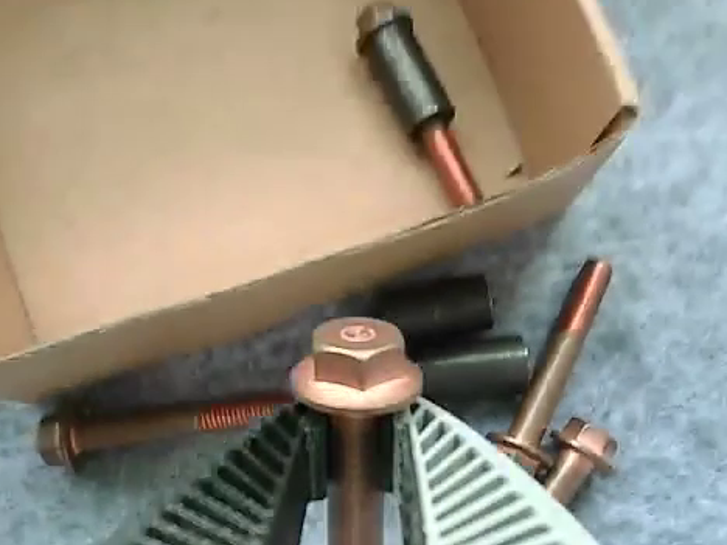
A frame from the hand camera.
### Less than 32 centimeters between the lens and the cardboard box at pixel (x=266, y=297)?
Yes

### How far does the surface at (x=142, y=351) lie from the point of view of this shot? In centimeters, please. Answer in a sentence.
I'd estimate 18.8 centimeters.

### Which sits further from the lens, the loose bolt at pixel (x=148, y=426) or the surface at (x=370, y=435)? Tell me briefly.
The loose bolt at pixel (x=148, y=426), by depth.

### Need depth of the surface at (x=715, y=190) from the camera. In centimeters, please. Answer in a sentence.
That's 23.8 centimeters.

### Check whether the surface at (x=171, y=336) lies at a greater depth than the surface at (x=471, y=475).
Yes

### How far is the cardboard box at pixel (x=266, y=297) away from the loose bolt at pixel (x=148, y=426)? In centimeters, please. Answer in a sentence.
It's about 5.9 centimeters.

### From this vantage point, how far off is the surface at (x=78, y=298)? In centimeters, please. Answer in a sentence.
The surface at (x=78, y=298) sits about 21.2 centimeters away.

